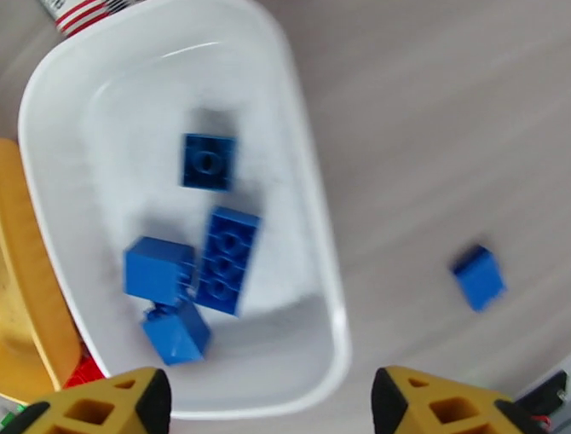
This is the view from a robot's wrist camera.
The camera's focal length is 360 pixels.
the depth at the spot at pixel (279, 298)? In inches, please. 9.7 inches.
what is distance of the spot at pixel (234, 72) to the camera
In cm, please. I'd estimate 20.6 centimetres.
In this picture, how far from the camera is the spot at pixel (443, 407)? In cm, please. The depth is 7.1 centimetres.
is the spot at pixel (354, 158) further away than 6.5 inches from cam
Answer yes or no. Yes.
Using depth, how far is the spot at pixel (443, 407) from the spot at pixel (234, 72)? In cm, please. Close to 20.3 centimetres.
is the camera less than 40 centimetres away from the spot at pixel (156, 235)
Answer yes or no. Yes.
